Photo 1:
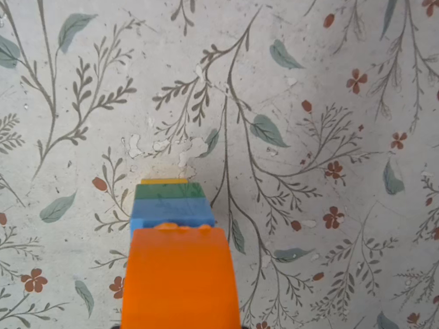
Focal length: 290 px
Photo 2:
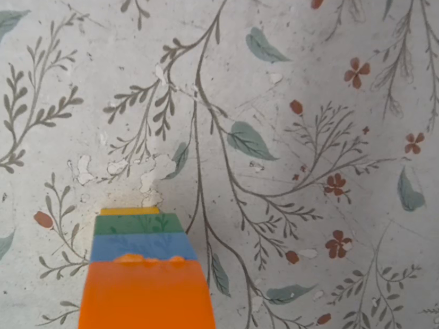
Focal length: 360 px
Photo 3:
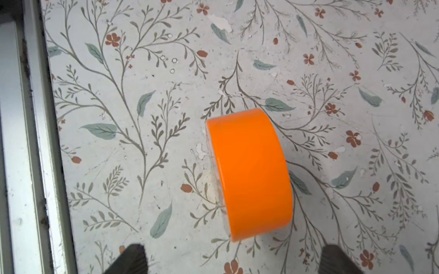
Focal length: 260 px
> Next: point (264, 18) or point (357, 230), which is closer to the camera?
Point (357, 230).
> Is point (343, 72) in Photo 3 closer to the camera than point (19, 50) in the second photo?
No.
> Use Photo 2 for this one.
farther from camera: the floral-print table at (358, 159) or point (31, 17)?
The floral-print table at (358, 159).
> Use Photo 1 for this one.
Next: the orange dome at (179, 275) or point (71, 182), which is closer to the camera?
The orange dome at (179, 275).
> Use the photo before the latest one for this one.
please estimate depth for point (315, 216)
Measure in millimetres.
226 mm.
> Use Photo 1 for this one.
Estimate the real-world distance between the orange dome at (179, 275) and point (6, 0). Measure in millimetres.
176 mm.
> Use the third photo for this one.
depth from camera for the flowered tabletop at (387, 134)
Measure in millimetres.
269 mm.
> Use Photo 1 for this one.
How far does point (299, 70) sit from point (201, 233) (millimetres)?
144 mm.
